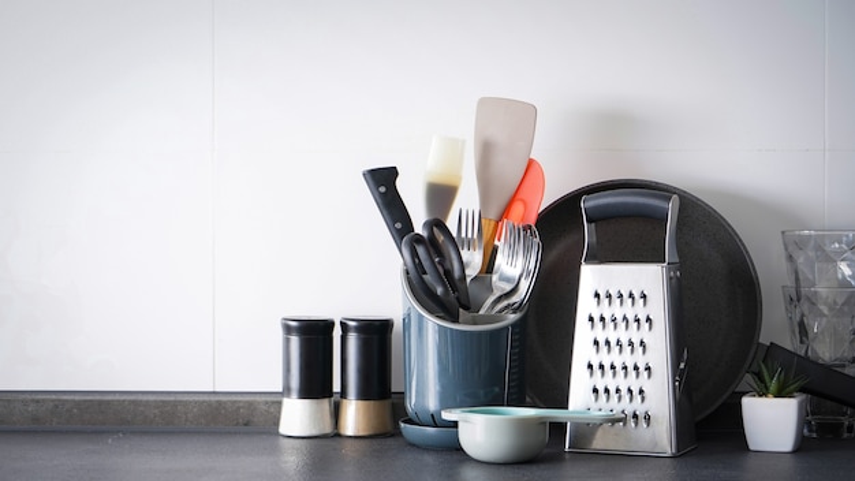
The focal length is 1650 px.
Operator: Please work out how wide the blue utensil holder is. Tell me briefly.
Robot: Somewhere near 0.11 metres.
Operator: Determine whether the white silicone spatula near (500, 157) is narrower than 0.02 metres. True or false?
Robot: false
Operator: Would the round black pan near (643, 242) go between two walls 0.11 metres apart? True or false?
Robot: false
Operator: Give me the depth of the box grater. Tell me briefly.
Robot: It's 1.50 metres away.
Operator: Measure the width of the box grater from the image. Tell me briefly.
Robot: About 0.10 metres, judging by the image.
